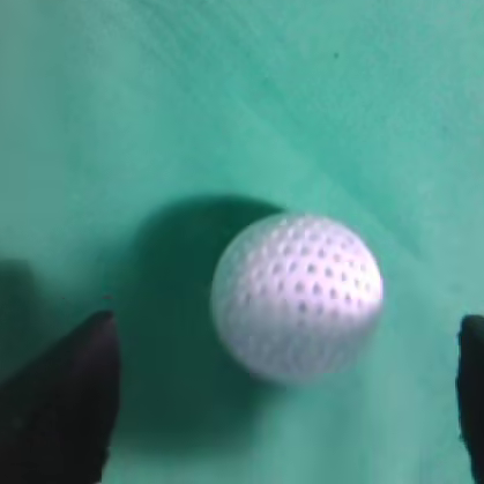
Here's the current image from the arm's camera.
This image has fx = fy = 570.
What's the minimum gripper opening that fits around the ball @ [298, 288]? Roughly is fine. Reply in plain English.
Something like 4 cm.
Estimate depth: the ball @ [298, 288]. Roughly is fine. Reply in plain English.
13 cm.
